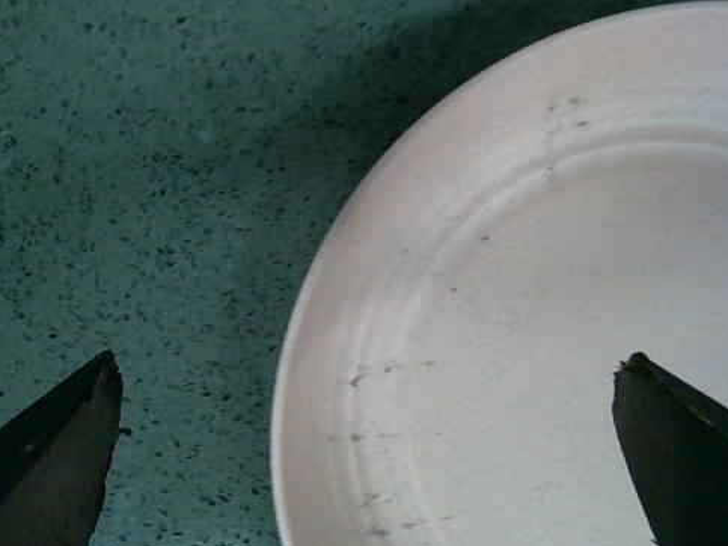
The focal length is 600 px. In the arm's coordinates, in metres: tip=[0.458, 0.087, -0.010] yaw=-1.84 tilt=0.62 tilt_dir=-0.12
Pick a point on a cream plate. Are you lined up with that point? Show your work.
Cream plate: at (585, 210)
Going straight down, the gripper lands at: (364, 344)
Offset right in the image ≈ 0.065 m
Offset up in the image ≈ 0.042 m
Image right, in the arm's axes = (cos(yaw), sin(yaw)) = (cos(-1.84), sin(-1.84)) = (-0.266, -0.964)
Image up, in the arm's axes = (-sin(yaw), cos(yaw)) = (0.964, -0.266)
Move = offset right × image right + offset up × image up = 0.065 × (-0.266, -0.964) + 0.042 × (0.964, -0.266) = (0.023, -0.074) m
Goal = tip + move = (0.458, 0.087) + (0.023, -0.074) = (0.481, 0.013) m
Distance to move = √(0.023² + (-0.074)²) = 0.077 m
Lined up (within 0.02 m)? 0.077 ≥ 0.02, so no
